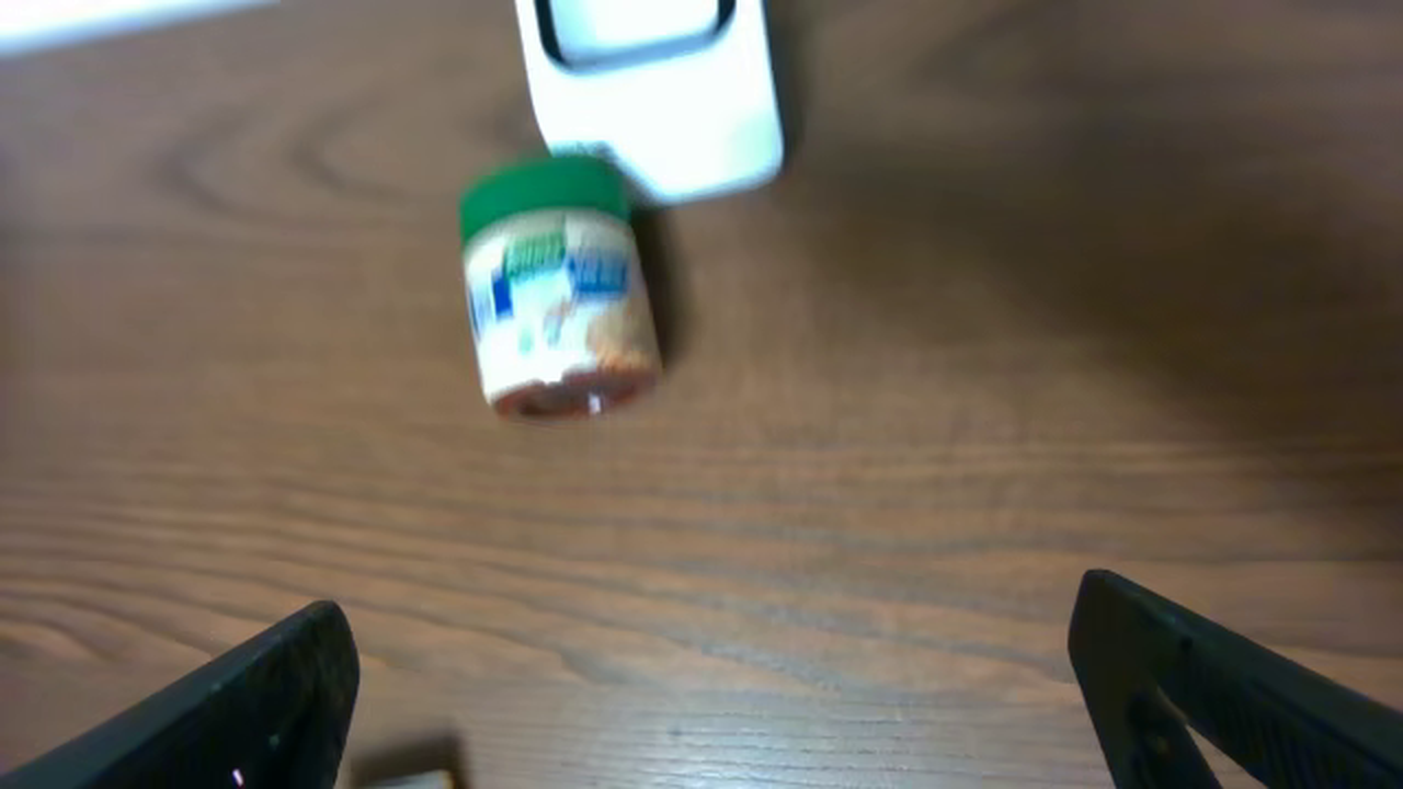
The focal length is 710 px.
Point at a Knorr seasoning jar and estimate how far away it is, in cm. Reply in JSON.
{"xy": [557, 294], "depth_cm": 24.6}
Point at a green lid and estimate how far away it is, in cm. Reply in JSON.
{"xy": [557, 183], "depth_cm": 25.9}
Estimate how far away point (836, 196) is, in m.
0.292
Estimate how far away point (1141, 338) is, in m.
0.257
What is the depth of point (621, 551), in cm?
28.7
